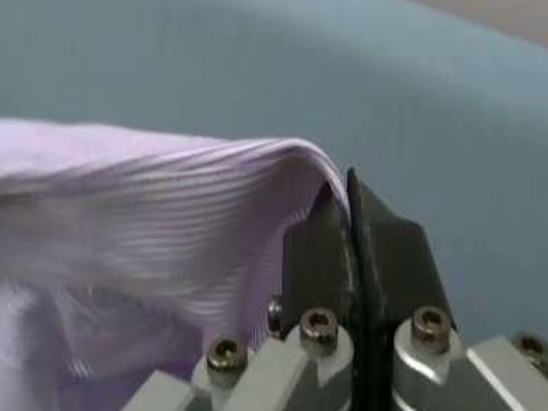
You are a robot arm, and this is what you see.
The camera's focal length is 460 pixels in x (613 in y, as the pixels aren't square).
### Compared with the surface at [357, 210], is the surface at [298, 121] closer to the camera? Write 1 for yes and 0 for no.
0

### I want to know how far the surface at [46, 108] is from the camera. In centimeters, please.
81.6

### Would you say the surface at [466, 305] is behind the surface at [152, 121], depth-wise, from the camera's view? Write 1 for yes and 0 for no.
0

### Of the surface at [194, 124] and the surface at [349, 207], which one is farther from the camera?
surface at [194, 124]

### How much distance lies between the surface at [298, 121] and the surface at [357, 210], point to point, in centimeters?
47.7

